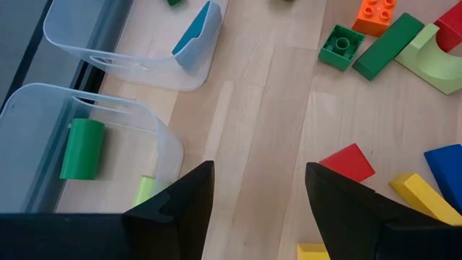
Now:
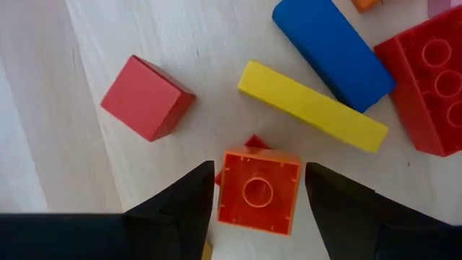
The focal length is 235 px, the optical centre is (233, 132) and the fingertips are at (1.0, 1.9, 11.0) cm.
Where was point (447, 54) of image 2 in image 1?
out of view
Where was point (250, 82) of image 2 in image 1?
[412, 184]
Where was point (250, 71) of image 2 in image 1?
[414, 178]
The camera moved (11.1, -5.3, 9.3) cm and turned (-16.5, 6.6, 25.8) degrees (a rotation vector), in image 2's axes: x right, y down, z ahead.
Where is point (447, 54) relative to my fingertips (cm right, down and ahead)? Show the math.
Match in image 1: out of view, so can't triangulate
Estimated depth ≈ 11.0 cm
Right of the camera ≈ 10.2 cm
Down from the camera ≈ -3.7 cm
From the fingertips = (right, down, depth) - fingertips = (10.2, -3.7, 11.0) - (1.0, 1.9, 11.0) = (9.2, -5.6, 0.0) cm
Between the fingers? no
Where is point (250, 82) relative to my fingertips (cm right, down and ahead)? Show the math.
Match in image 1: (412, 184)
Lens distortion: small
Without the rotation = (412, 184) rotated by (16.5, -6.6, -25.8) degrees = (367, 44)
Disparity in x = 367 - 250 = 117 px
Pixels from centre = 367 - 233 = 134 px
Depth = (focal length · move right - pixels from centre · move ahead) / disparity = (235 · 11.1 - 134 · 9.3) / 117 = (2608.5 - 1246.2) / 117 = 1362.3 / 117 = 11.6 cm
Right of the camera = (x - centre x) · depth / focal length = (250 - 233) · 11.6 / 235 = 0.8 cm
Down from the camera = (y - centre y) · depth / focal length = (82 - 132) · 11.6 / 235 = -2.5 cm
From the fingertips = (right, down, depth) - fingertips = (0.8, -2.5, 11.6) - (1.0, 1.9, 11.0) = (-0.2, -4.4, 0.6) cm
Between the fingers? no
